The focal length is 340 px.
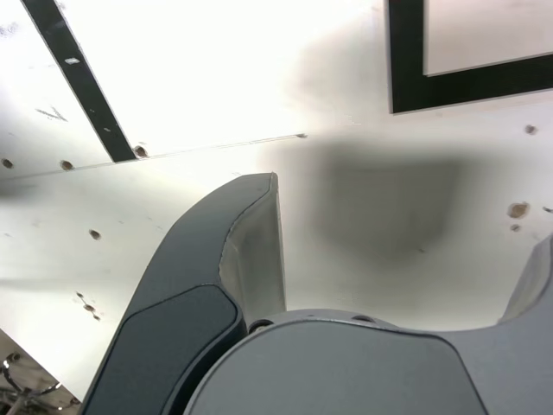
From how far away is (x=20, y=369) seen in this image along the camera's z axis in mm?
2200

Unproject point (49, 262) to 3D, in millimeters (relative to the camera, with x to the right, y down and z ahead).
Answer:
(-216, 52, 322)

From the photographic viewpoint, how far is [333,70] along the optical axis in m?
0.18

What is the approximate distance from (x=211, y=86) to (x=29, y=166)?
165 mm

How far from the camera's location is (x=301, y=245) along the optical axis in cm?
25.9

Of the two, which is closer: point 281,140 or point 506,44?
point 506,44

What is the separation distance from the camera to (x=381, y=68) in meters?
0.18

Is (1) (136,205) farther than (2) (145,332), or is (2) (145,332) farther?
(1) (136,205)

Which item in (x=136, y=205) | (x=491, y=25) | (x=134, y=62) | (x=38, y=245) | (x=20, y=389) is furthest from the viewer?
(x=20, y=389)

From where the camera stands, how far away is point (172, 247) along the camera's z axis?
0.09 m

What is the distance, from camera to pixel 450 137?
19.4 centimetres

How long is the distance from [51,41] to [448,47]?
22.0 centimetres

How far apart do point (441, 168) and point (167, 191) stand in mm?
187

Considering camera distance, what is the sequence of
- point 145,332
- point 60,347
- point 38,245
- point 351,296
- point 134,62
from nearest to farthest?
1. point 145,332
2. point 134,62
3. point 351,296
4. point 38,245
5. point 60,347

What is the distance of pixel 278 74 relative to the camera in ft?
0.62

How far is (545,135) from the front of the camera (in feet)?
0.61

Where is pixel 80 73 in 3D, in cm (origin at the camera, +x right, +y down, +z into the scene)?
(-11.8, -8.2, 20.5)

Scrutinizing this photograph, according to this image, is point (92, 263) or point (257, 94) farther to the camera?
point (92, 263)

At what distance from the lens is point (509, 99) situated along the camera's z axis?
0.18 meters

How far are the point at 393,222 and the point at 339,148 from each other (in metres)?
0.07

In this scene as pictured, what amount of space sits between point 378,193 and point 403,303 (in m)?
0.12

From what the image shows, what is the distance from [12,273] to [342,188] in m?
0.34

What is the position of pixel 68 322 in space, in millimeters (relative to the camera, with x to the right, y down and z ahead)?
(-236, 132, 385)
